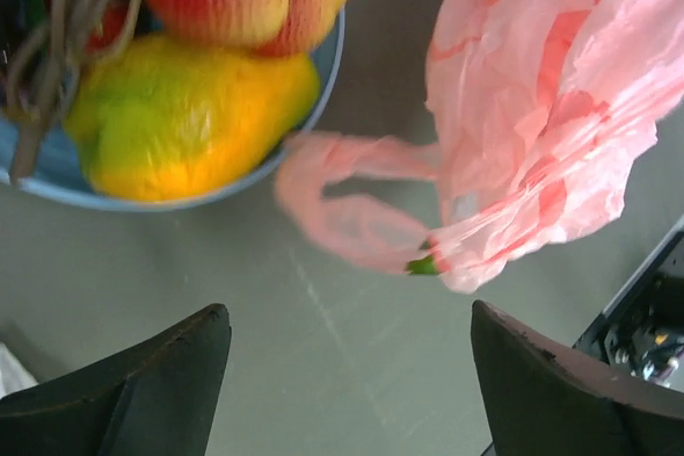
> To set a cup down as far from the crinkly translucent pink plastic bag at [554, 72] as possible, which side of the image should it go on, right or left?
left
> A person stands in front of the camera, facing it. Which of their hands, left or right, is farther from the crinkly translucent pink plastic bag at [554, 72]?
right
